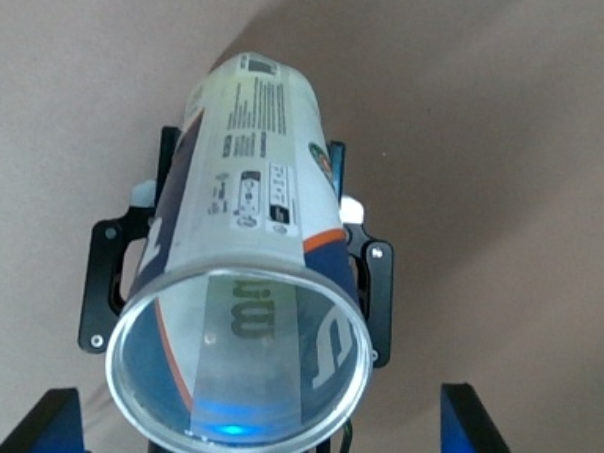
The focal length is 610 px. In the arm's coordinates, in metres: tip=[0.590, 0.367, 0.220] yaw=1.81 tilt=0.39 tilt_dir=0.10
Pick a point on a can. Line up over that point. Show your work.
Can: at (272, 379)
Spot straight below the gripper: (277, 280)
Gap right in the picture ≈ -0.001 m
Gap up in the picture ≈ -0.024 m
Picture right, in the arm's axes = (cos(yaw), sin(yaw)) = (cos(1.81), sin(1.81)) = (-0.237, 0.972)
Picture up, in the arm's axes = (-sin(yaw), cos(yaw)) = (-0.972, -0.237)
Move = gap right * picture right + gap up * picture up = -0.001 * (-0.237, 0.972) + (-0.024) * (-0.972, -0.237) = (0.024, 0.005) m
New position = tip + move = (0.590, 0.367) + (0.024, 0.005) = (0.614, 0.372) m
Length of the move = sqrt(0.024^2 + 0.005^2) = 0.025 m
Lined up already (within 0.02 m)? 0.025 >= 0.02, so no
